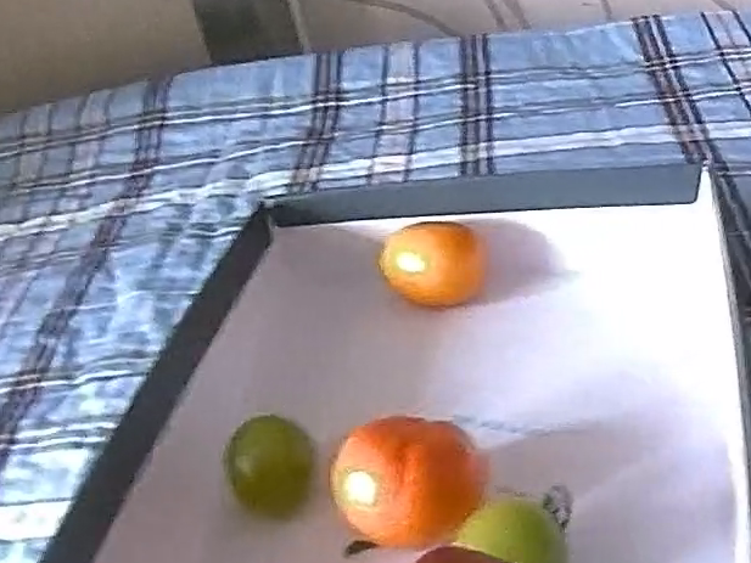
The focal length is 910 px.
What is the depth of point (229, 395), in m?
0.30
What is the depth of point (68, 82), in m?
0.62
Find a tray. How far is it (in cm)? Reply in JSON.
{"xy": [590, 372], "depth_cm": 28.8}
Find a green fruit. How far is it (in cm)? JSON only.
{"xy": [265, 460], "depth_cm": 25.7}
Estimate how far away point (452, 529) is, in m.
0.23
